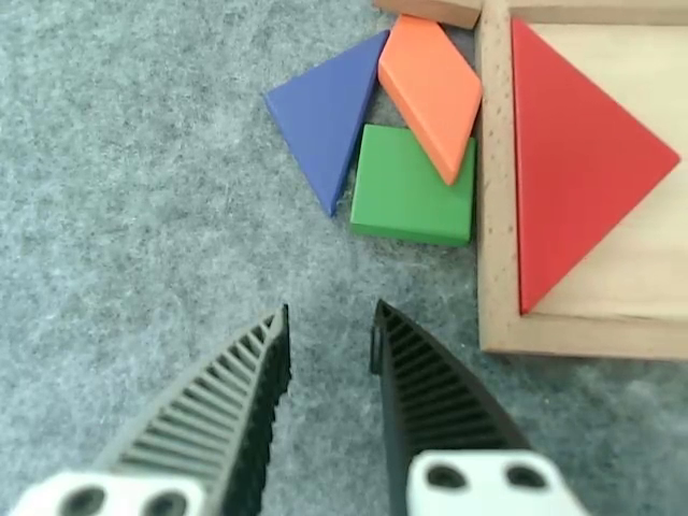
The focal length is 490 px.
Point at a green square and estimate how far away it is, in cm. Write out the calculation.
Pixel: (414, 194)
Endpoints: (356, 177), (473, 194)
Apparent size = sqrt((473 - 356)**2 + (194 - 177)**2) = 118 px
Real size ~ 3.4 cm
Depth = focal length * real size / apparent size = 490 * 3.4 / 118 = 14.1 cm
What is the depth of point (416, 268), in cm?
14.5
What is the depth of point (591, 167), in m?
0.135
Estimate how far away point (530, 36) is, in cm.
14.5
